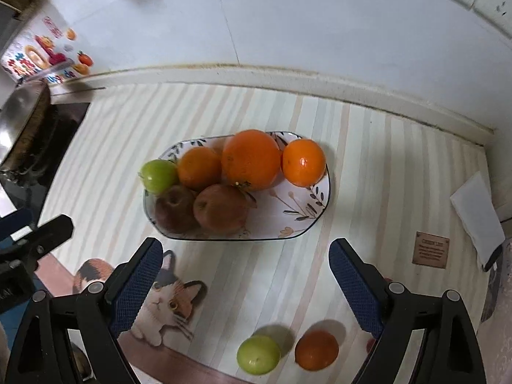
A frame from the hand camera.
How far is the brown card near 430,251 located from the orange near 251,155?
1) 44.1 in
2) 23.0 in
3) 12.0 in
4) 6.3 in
3

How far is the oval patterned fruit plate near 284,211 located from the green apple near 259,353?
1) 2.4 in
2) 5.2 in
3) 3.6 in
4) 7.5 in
4

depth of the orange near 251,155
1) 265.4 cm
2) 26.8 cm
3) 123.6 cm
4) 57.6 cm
2

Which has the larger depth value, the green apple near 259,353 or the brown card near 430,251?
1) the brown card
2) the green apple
1

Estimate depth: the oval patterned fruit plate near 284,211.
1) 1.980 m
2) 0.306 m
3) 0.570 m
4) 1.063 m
2

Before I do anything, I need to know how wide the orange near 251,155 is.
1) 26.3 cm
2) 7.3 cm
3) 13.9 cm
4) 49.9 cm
2

